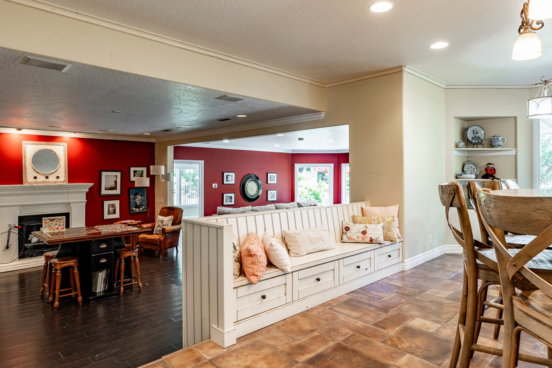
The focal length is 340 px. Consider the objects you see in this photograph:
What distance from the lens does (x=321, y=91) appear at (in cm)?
528

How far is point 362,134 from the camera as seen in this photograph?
4932mm

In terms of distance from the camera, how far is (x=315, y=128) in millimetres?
5574

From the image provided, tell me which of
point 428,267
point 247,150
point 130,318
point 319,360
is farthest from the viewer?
point 247,150

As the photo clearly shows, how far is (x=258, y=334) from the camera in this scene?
2.84m

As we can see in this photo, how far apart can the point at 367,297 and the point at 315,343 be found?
1216 mm

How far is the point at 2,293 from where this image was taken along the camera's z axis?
487 centimetres

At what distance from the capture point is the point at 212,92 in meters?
3.91

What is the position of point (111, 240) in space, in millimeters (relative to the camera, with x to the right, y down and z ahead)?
(-2308, 790, 4749)

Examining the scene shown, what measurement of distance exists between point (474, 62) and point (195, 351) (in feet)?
15.0

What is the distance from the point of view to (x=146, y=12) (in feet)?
9.27

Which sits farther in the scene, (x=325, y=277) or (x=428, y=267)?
(x=428, y=267)

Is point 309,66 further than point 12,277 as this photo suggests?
No

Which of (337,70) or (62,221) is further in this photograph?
(62,221)

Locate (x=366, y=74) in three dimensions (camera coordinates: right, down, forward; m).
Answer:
(1.28, -1.55, 4.79)

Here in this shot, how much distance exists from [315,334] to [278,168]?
9.76 metres

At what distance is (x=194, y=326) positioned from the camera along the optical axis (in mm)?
2967

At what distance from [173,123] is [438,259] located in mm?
5049

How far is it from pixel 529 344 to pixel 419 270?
2.00 metres

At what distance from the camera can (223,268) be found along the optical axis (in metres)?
2.64

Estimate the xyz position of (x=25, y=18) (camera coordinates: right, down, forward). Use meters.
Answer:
(-1.93, -1.27, 2.53)

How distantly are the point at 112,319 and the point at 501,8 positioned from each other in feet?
16.5

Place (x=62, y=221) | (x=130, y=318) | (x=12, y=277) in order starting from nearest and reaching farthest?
1. (x=130, y=318)
2. (x=12, y=277)
3. (x=62, y=221)
